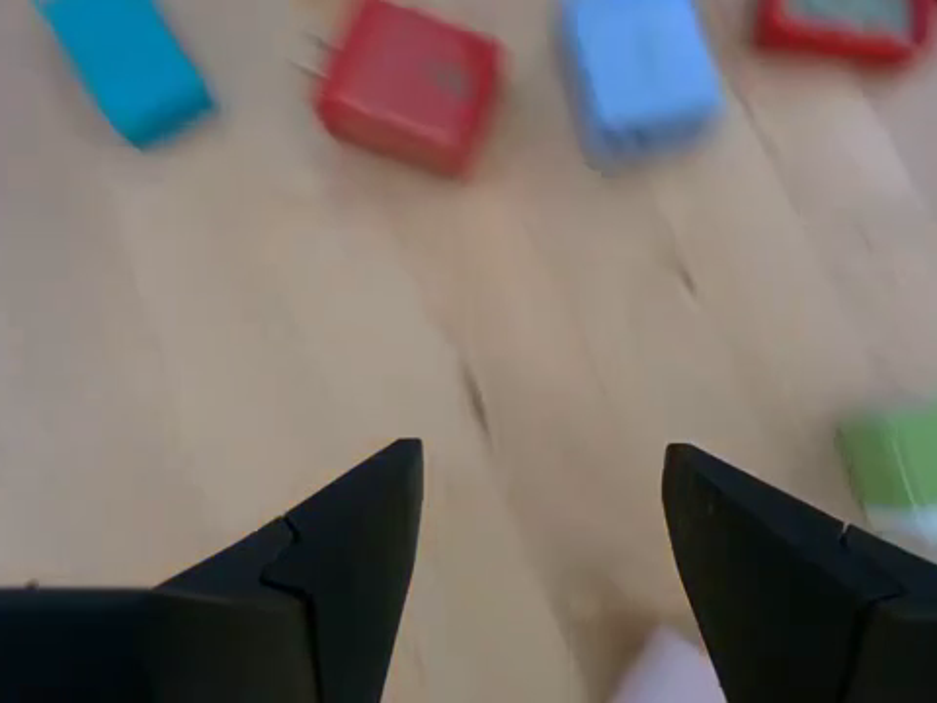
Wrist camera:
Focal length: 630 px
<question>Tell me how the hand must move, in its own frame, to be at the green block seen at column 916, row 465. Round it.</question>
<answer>Right 12 centimetres, down 4 centimetres, forward 7 centimetres.</answer>
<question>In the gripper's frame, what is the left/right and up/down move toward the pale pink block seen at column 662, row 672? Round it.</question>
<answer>Right 5 centimetres, down 12 centimetres.</answer>
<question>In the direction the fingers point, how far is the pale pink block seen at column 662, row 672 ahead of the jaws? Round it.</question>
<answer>About 7 centimetres.</answer>
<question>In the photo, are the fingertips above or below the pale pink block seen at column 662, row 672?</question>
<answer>Above.</answer>
